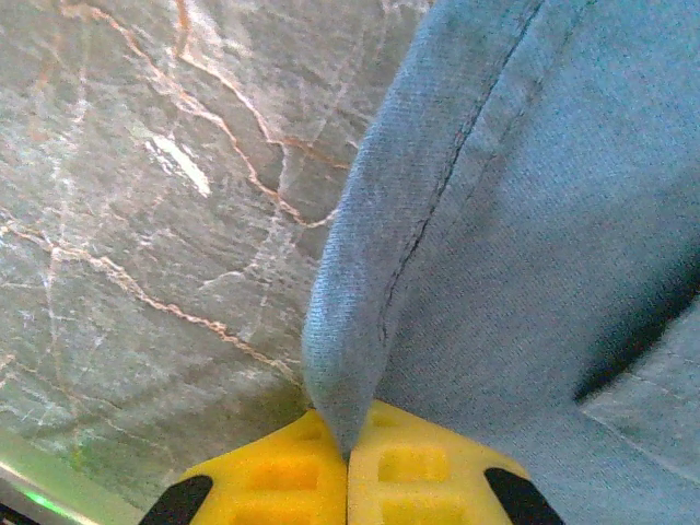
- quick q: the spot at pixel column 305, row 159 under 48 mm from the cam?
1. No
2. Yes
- 1
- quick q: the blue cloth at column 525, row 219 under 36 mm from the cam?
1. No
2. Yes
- 1
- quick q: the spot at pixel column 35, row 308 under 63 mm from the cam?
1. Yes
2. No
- 2
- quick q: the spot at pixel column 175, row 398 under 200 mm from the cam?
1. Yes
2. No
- 1
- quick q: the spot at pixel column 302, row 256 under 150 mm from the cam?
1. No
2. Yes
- 2
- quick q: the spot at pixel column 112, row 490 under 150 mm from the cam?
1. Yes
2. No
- 1
